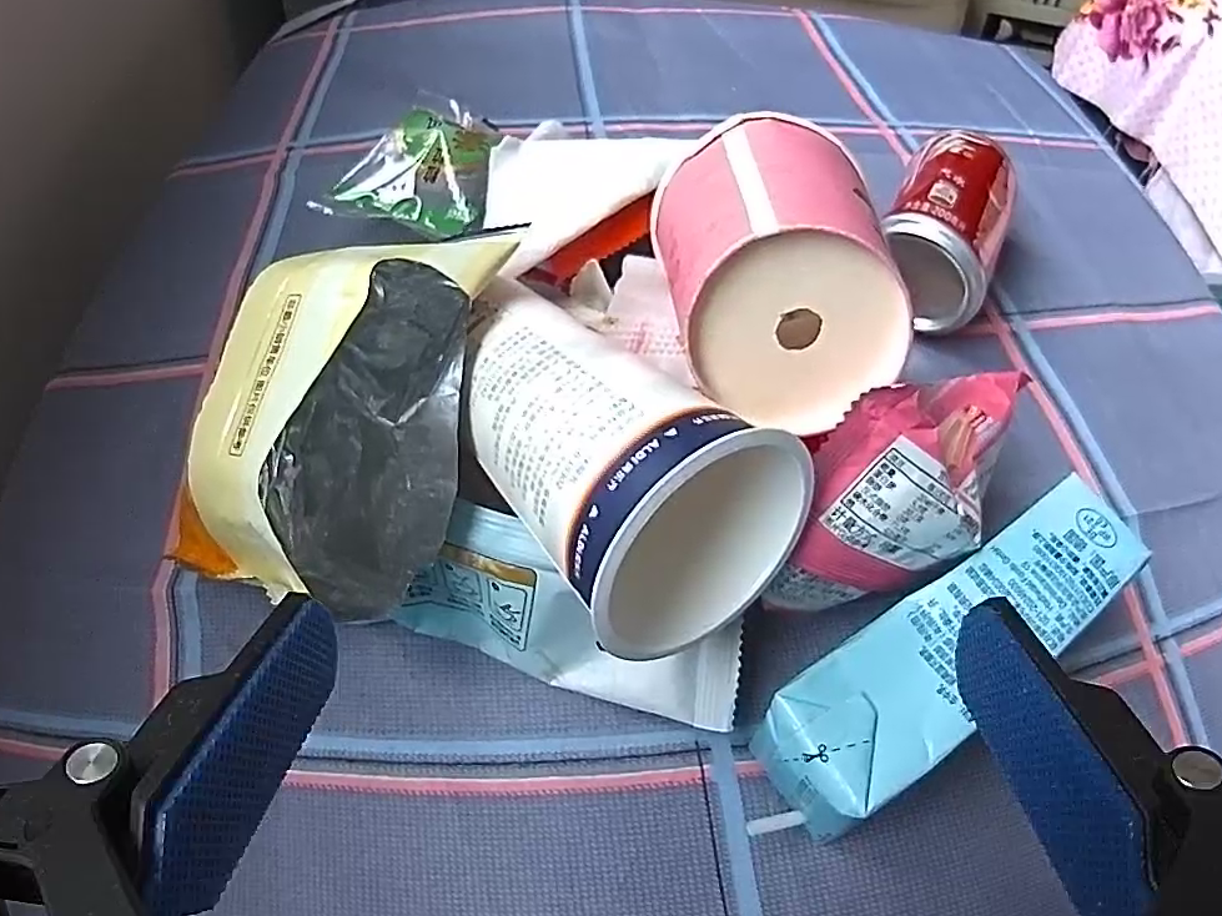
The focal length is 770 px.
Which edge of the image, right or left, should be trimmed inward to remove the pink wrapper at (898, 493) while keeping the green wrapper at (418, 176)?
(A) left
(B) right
(B) right

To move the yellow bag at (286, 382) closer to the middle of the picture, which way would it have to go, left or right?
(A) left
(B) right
(B) right

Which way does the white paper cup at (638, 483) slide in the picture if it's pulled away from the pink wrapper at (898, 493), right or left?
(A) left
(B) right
(A) left

